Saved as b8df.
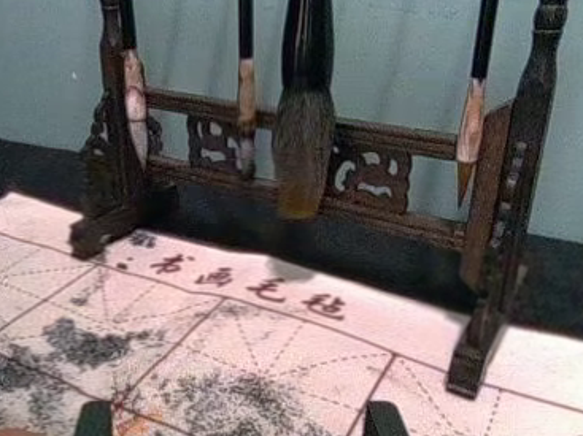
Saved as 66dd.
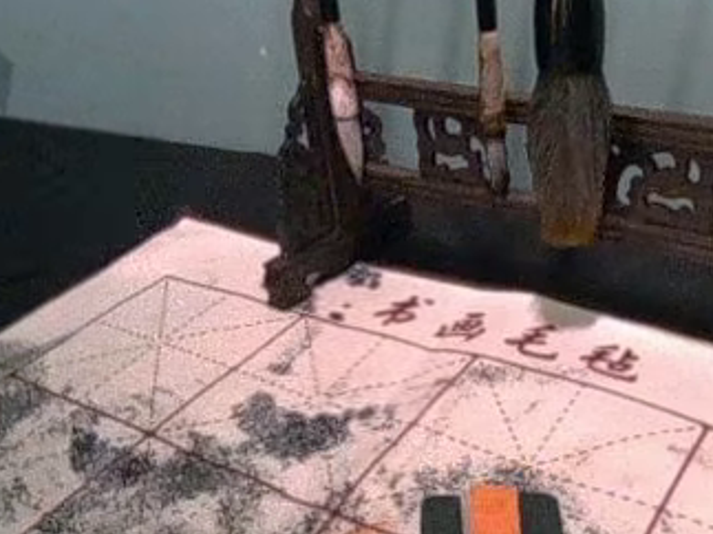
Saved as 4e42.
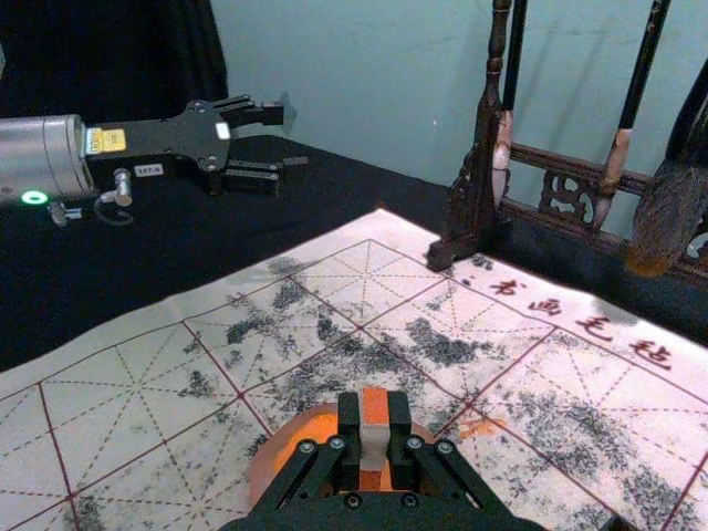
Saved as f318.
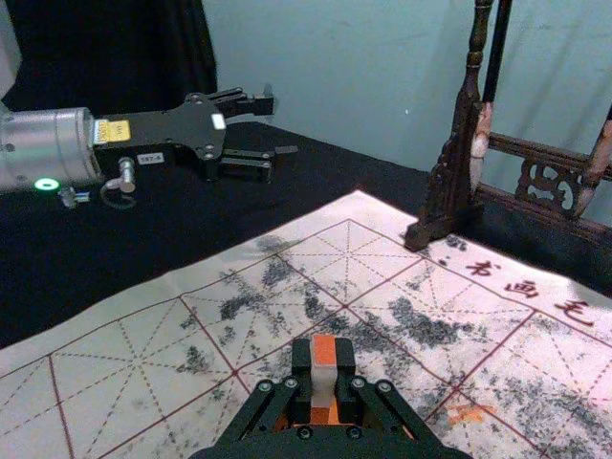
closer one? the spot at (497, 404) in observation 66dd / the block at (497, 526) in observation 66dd The block at (497, 526) in observation 66dd.
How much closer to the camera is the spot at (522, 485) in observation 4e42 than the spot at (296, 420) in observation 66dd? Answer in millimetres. 149 millimetres.
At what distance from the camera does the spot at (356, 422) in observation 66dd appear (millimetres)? Around 353 millimetres.
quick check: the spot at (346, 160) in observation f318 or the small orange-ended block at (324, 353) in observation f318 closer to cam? The small orange-ended block at (324, 353) in observation f318.
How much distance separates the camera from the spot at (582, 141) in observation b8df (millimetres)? Around 412 millimetres.
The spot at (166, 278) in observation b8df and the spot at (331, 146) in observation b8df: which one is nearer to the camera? The spot at (331, 146) in observation b8df.
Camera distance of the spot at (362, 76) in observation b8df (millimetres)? Around 452 millimetres.
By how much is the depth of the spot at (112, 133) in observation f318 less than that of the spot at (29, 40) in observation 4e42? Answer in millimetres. 418 millimetres.
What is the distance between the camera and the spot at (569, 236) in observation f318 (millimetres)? Around 352 millimetres.
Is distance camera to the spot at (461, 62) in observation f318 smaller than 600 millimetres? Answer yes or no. Yes.
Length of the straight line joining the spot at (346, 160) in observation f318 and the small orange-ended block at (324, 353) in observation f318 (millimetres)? Around 446 millimetres.
